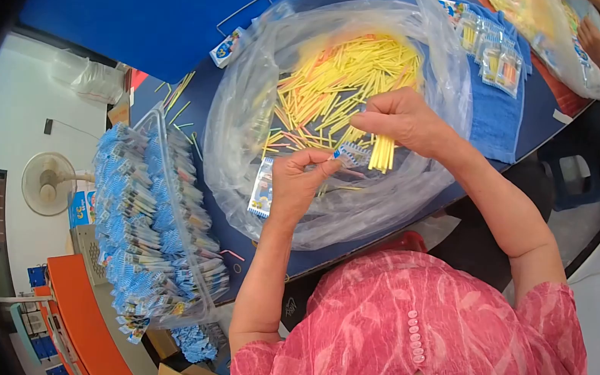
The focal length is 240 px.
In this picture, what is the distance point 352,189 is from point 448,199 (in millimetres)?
166

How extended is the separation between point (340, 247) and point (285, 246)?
0.112m

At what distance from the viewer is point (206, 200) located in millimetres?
499

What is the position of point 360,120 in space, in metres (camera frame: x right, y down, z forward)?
(0.062, -0.070, 0.234)

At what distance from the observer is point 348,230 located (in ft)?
1.171

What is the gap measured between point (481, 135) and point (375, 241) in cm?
27.3

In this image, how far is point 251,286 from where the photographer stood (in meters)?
0.319

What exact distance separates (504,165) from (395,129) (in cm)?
28.1

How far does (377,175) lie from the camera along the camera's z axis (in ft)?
1.250

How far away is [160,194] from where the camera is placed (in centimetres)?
43.7

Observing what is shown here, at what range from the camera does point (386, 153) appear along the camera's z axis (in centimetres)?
24.2

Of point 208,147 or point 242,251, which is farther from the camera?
point 242,251

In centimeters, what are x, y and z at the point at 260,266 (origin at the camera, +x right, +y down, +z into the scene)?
(-5.9, 11.1, 31.9)

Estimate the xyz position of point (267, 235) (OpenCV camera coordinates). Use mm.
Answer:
(-46, 66, 322)

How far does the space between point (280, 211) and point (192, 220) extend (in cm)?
24.0

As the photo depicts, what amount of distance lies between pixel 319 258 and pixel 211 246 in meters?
0.228

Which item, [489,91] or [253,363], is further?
[489,91]

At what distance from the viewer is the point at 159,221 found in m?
0.445

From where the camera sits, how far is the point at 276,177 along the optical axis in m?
0.318

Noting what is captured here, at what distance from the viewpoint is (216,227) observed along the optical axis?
1.607ft
